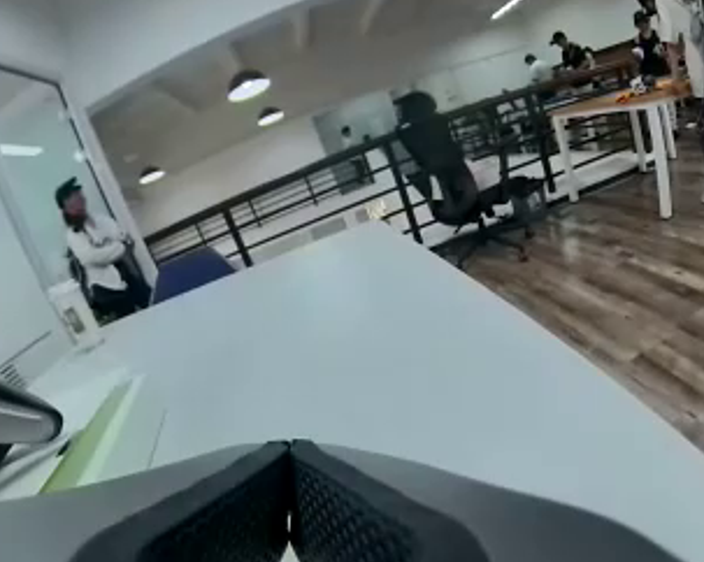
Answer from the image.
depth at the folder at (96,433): 276 millimeters.
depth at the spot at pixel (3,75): 1191 millimeters.
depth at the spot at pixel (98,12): 1769 millimeters.
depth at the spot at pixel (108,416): 299 millimeters.
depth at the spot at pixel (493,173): 2079 millimeters.
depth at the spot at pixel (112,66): 1900 millimeters.
